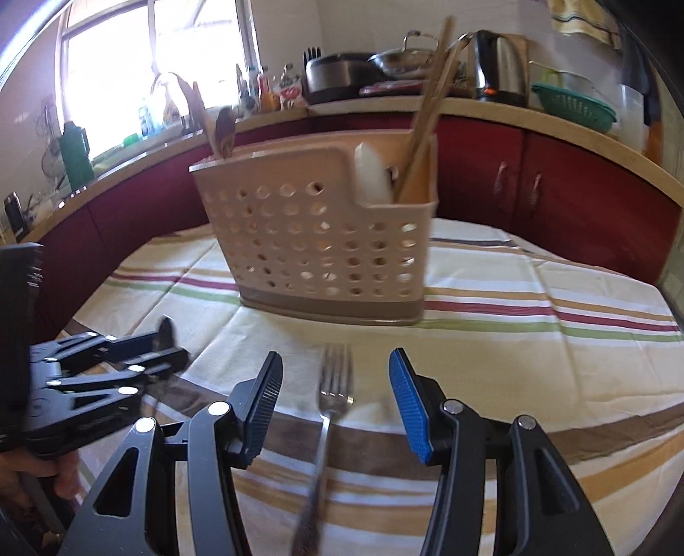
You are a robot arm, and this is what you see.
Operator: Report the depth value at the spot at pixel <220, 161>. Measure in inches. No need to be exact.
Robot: 6 in
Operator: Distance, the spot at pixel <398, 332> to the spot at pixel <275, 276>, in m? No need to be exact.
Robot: 0.11 m
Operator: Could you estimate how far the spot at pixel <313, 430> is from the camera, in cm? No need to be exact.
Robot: 16 cm
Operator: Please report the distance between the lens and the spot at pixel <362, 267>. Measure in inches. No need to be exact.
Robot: 8 in
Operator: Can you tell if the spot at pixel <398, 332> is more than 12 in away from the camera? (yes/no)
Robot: no
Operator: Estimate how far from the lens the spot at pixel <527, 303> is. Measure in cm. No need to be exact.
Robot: 21 cm
